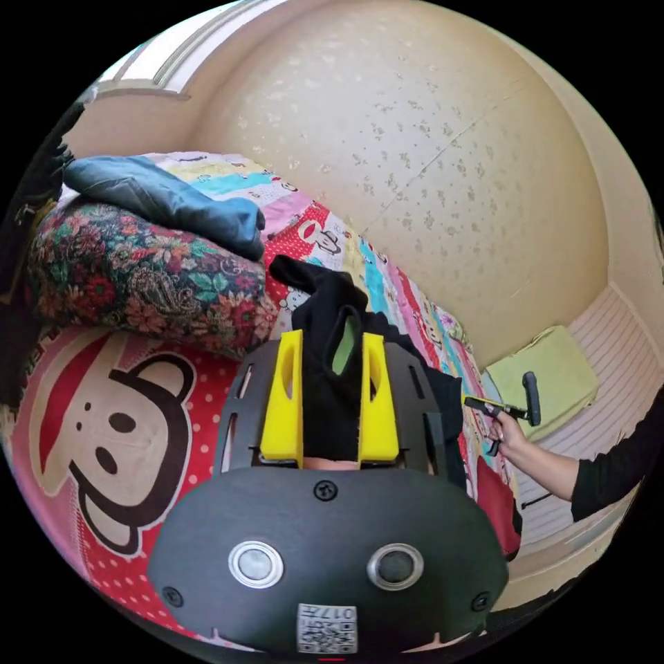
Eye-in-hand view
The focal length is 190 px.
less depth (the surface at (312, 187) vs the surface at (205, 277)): the surface at (205, 277)
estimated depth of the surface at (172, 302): 116 millimetres
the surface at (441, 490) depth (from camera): 44 millimetres
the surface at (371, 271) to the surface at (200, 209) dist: 733 millimetres
